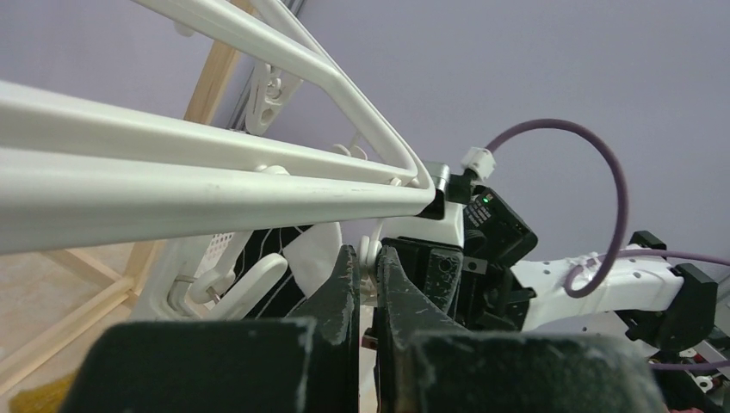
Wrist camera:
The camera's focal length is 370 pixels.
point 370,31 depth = 76.6 cm
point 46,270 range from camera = 47.1 cm
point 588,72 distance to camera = 67.6 cm
